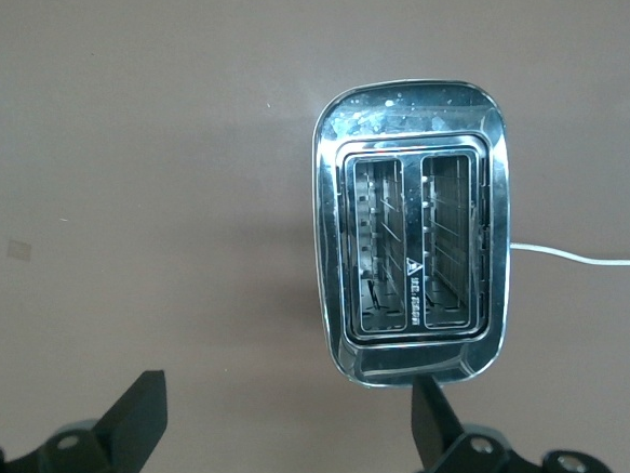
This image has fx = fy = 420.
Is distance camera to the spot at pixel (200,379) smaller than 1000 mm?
Yep
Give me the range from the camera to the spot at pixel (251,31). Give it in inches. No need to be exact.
About 19 in
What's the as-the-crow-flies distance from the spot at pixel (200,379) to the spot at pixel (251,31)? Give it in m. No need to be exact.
About 0.44 m
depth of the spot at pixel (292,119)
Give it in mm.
About 495 mm
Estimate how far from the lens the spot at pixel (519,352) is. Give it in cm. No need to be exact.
About 54 cm
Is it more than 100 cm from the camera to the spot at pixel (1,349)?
Nope
